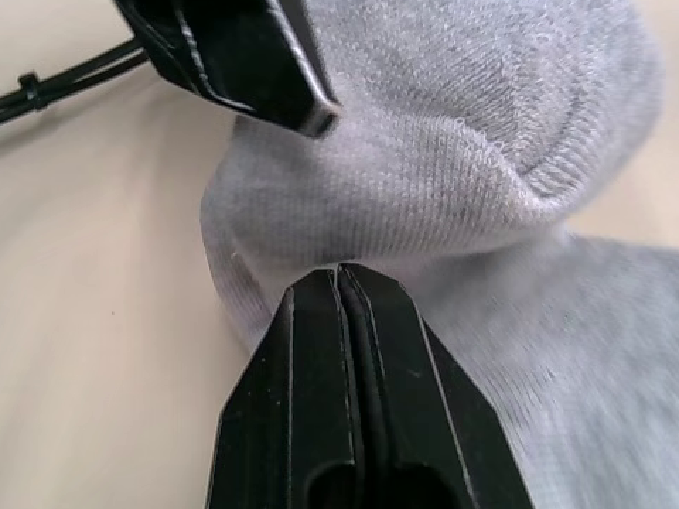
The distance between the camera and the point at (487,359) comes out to 10 centimeters.
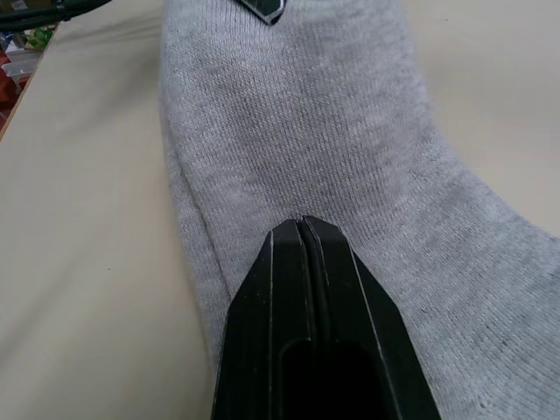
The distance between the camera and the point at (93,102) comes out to 18 centimeters.
